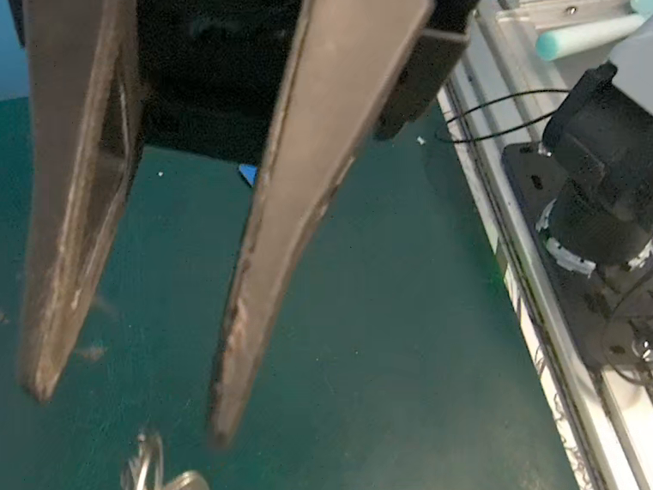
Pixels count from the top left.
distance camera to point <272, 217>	10 cm.
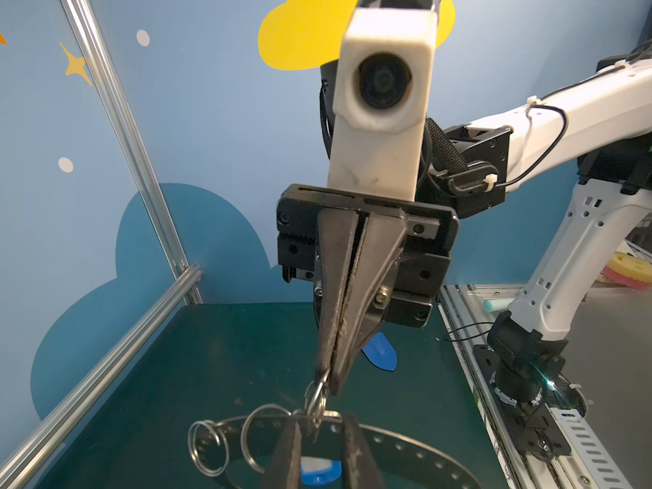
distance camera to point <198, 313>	74 cm.
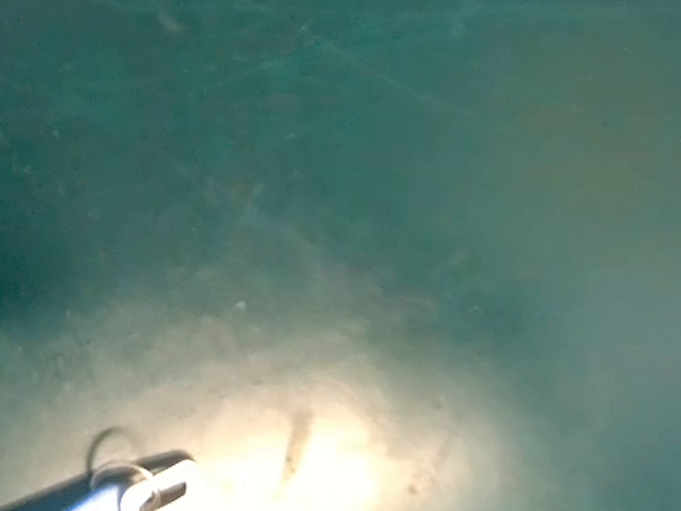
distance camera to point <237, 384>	16 cm.
